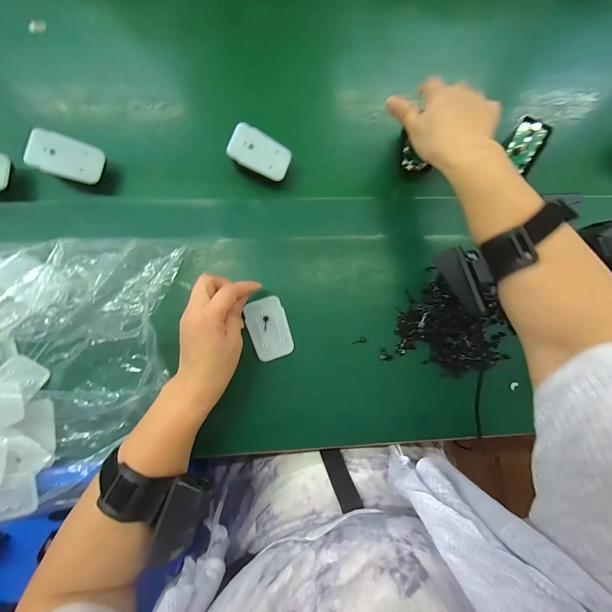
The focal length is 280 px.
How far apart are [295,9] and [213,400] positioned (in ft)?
2.330

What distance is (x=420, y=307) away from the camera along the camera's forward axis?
0.335 m

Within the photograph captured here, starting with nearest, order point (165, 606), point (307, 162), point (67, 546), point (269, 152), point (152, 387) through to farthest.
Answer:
point (165, 606) → point (67, 546) → point (152, 387) → point (269, 152) → point (307, 162)

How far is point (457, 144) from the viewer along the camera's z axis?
0.253 metres

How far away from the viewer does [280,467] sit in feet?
1.114

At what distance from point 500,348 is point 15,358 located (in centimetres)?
54.4

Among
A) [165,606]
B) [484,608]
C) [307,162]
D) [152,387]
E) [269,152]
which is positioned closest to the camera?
[484,608]

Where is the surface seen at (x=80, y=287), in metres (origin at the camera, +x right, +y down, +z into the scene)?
(-0.250, -0.021, 0.306)

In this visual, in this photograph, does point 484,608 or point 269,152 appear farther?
point 269,152

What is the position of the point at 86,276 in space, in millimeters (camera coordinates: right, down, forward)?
(-242, -32, 304)

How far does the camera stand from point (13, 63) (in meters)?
0.783

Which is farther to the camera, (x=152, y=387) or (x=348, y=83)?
(x=348, y=83)

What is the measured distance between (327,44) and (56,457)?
811 mm

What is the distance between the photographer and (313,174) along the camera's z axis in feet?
2.427

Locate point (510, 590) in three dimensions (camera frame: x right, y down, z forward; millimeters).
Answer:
(111, 155, 150)

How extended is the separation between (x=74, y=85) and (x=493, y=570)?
141.7 centimetres

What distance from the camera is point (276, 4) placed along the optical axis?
0.511 m

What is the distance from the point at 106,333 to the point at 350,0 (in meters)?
0.726

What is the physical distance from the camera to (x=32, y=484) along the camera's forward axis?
26.7cm

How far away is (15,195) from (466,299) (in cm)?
51.7

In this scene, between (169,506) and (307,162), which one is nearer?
(169,506)

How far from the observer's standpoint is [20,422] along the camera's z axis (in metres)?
0.271

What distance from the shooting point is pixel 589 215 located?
1.562ft
